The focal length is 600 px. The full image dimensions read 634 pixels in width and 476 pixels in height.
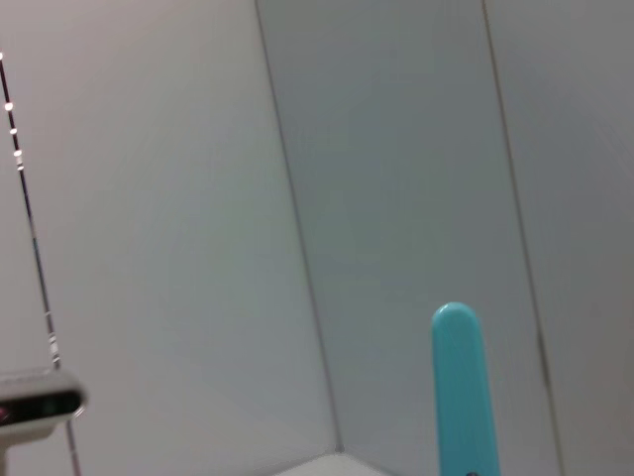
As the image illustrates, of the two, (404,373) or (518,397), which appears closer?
(518,397)

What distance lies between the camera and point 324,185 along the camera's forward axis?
0.794m

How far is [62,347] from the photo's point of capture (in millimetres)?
737

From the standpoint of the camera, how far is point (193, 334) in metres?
0.803

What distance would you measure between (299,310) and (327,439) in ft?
0.629

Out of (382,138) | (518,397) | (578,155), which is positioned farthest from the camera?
(382,138)

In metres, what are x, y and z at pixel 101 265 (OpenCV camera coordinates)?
(-0.279, 0.032, 0.758)

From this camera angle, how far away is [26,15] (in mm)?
737

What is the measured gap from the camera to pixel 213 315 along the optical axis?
816mm

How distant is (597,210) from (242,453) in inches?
22.66

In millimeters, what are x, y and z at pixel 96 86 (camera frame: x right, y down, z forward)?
(-288, -194, 767)

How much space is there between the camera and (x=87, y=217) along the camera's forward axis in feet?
2.473

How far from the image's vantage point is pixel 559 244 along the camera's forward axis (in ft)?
1.637

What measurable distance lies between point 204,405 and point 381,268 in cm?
30.9

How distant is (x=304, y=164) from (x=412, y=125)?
23.7cm

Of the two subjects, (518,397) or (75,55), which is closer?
(518,397)

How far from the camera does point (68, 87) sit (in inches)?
29.67

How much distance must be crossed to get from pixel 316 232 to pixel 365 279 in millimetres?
122

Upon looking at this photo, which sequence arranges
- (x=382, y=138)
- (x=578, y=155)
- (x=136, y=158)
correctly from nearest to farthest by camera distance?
1. (x=578, y=155)
2. (x=382, y=138)
3. (x=136, y=158)

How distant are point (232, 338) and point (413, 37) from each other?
0.458 m

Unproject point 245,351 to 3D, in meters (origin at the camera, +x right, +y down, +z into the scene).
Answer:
(-0.109, 0.154, 0.832)

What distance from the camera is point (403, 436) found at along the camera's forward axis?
73.1cm

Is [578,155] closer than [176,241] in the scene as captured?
Yes
